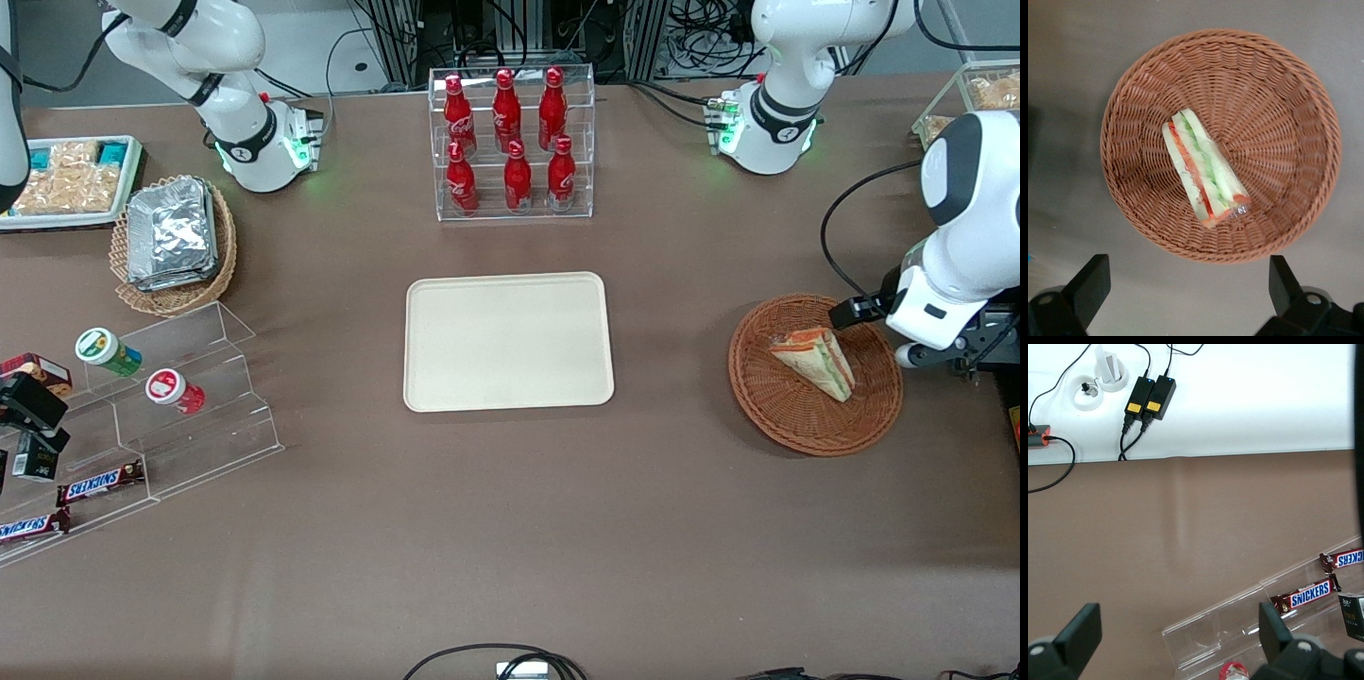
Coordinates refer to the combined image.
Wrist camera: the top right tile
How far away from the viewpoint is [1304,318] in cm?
9.0

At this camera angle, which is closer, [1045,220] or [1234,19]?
[1234,19]

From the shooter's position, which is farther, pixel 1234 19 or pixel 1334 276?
pixel 1334 276

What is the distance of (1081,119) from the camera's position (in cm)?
40.2

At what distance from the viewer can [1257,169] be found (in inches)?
14.38

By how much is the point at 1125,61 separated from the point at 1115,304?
0.408 meters

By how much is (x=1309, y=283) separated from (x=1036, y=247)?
1.515ft

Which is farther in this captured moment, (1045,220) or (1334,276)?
(1045,220)

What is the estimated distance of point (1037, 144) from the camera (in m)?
0.423

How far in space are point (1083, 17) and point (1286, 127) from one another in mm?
300

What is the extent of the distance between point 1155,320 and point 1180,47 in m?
0.448

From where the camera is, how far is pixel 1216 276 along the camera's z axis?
441 millimetres

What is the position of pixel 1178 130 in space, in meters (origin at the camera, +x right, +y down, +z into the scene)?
(-0.020, -0.046, 0.334)

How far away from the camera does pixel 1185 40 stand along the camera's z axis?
0.992ft

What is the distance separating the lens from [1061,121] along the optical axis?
1.336ft

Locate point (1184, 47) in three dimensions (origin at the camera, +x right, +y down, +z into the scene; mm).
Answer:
(-12, -134, 306)

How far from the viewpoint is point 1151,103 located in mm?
367
